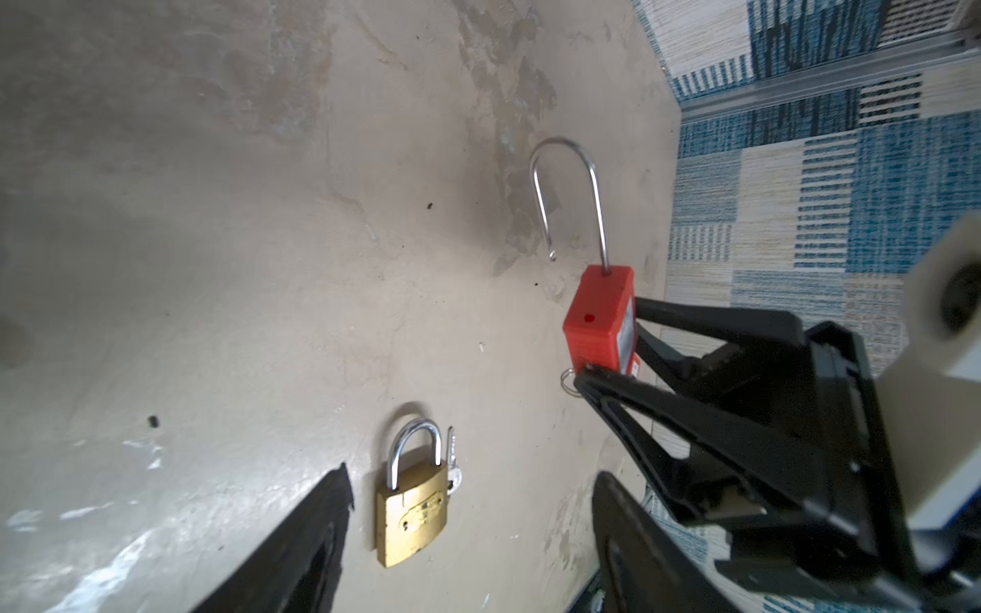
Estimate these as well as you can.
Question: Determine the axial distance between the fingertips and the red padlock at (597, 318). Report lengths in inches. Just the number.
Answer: 2

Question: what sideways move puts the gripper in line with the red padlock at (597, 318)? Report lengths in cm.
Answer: right by 5

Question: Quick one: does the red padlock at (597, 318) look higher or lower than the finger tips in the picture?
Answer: higher

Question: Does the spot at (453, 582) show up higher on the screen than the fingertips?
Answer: no

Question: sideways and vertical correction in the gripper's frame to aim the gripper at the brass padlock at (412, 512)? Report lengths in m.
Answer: left by 0.03, then down by 0.11

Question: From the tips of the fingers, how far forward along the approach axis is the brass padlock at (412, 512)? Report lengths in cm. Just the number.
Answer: 6

